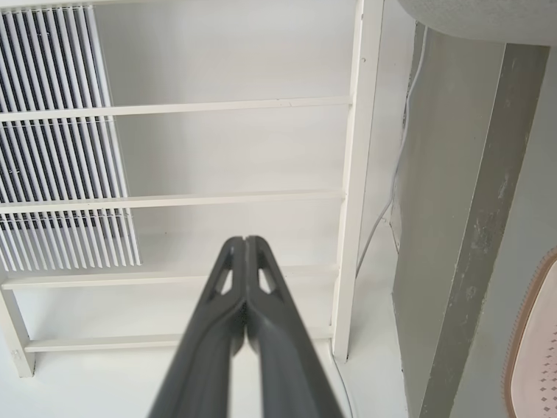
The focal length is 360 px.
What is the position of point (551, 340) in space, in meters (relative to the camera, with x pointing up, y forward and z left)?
(-0.166, 0.478, -0.341)

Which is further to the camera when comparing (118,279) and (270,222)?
(270,222)

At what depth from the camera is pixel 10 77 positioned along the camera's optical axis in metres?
0.674

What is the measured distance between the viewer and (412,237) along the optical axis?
0.914 meters

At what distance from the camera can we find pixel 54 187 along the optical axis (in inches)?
29.67

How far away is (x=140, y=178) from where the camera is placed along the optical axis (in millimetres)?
978

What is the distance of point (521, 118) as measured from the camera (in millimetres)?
621

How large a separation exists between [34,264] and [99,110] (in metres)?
0.456

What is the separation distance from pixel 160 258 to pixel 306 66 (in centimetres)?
65.5

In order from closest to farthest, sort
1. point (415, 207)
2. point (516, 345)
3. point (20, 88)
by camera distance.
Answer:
point (516, 345) < point (20, 88) < point (415, 207)

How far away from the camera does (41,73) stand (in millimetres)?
677

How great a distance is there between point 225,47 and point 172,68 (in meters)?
0.142

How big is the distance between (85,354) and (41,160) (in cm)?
54.7

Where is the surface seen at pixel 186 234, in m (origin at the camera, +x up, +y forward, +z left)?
(-0.075, 1.045, 0.268)

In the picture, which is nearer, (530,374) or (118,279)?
(530,374)

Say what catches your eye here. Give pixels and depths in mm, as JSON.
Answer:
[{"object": "basket", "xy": [544, 337], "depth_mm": 476}]

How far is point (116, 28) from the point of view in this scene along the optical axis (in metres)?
0.828

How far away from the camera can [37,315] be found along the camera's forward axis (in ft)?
3.020
